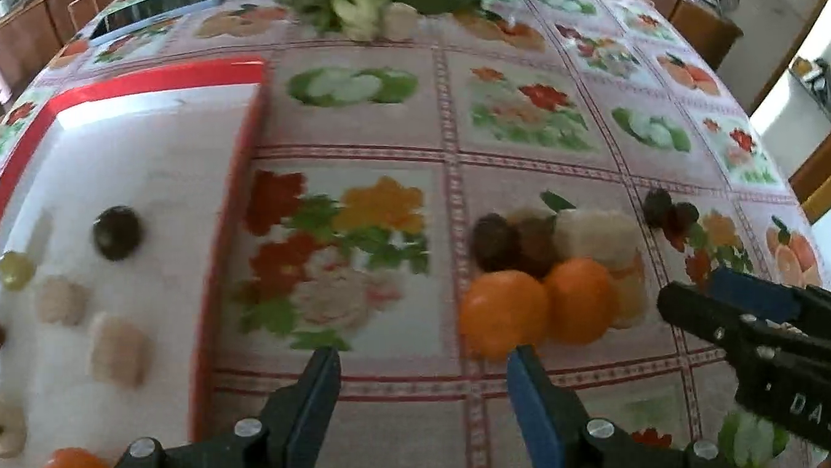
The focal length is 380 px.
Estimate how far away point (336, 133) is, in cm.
20.3
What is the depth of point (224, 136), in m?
0.190
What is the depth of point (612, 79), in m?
0.289
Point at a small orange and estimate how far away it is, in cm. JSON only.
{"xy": [505, 308], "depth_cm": 13.2}
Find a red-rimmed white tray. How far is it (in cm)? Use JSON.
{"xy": [163, 141], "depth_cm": 18.4}
